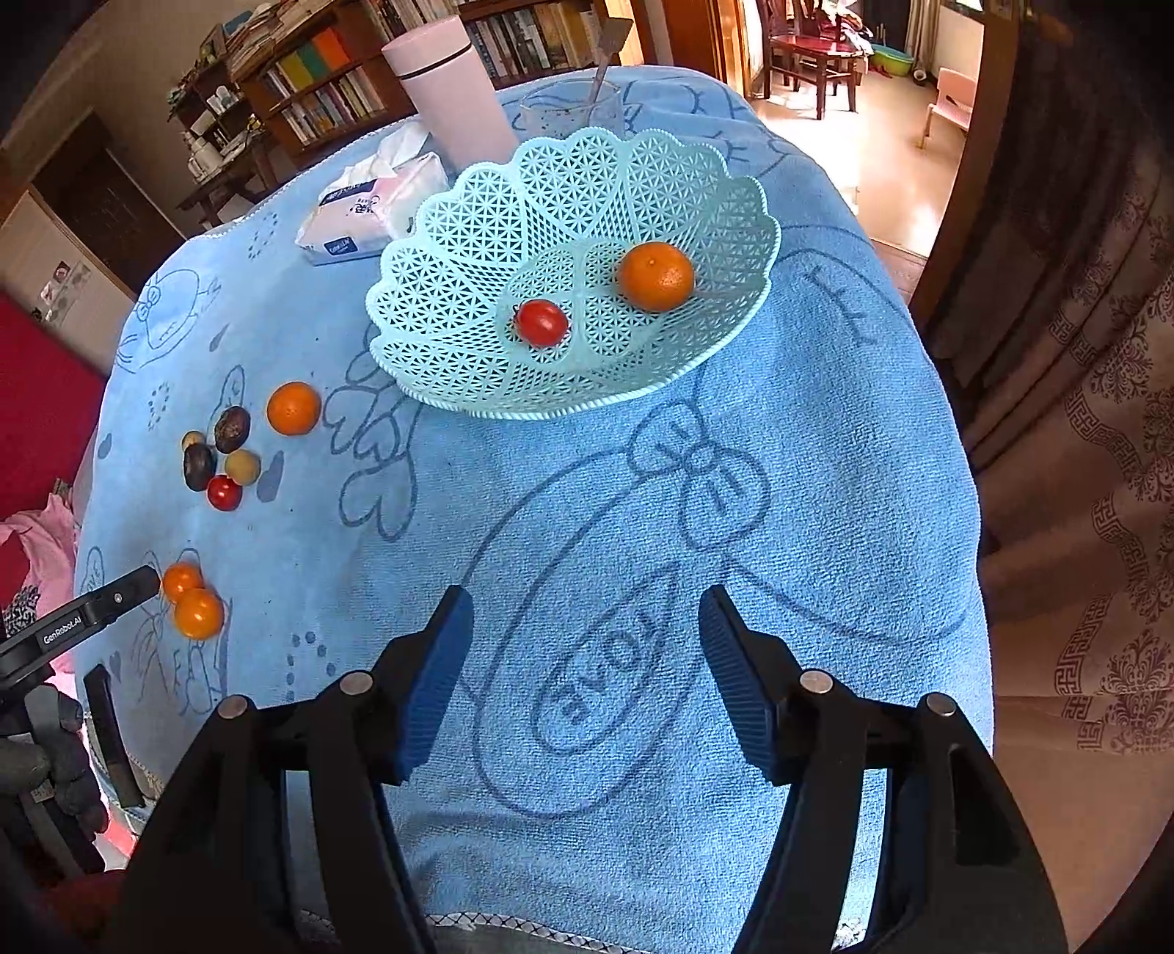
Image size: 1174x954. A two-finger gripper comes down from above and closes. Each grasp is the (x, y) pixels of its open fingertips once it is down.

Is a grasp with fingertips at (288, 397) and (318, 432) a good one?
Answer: Yes

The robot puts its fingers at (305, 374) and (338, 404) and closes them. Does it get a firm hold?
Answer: No

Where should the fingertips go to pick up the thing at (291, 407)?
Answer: [[280, 451], [324, 379]]

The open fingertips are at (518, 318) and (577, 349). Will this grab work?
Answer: Yes

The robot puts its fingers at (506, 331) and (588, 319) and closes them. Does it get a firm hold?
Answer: Yes

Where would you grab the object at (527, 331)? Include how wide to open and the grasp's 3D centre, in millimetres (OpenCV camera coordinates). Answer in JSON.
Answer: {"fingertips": [[506, 352], [586, 314]], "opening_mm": 48, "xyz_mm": [-19, -81, 237]}

